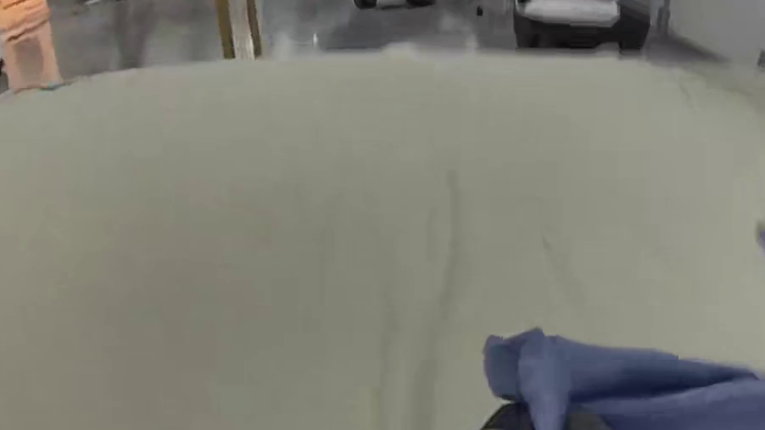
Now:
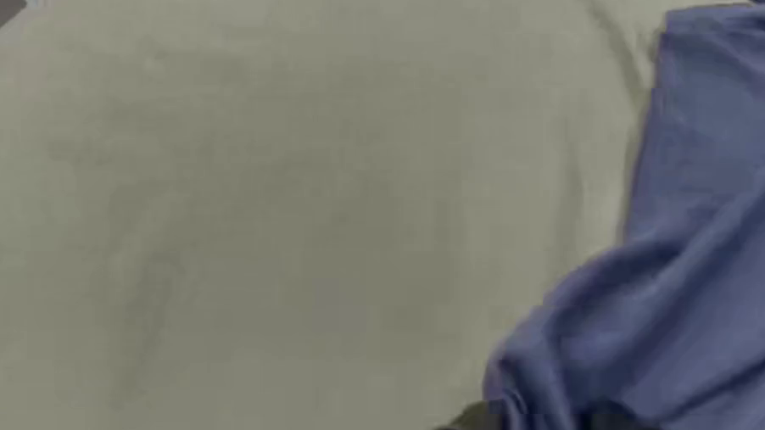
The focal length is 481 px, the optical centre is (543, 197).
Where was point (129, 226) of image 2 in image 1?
out of view
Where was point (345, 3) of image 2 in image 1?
[129, 341]
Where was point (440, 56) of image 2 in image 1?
out of view
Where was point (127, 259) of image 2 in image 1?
out of view
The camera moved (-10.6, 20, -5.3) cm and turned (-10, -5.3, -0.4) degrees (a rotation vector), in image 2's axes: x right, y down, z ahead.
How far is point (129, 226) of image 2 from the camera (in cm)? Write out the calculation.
Match in image 1: out of view, so can't triangulate
Depth by eye ≈ 15.3 cm
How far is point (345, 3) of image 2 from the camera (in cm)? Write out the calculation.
Match in image 1: (129, 341)
Lens distortion: too large to triangulate
Depth by eye ≈ 33.1 cm
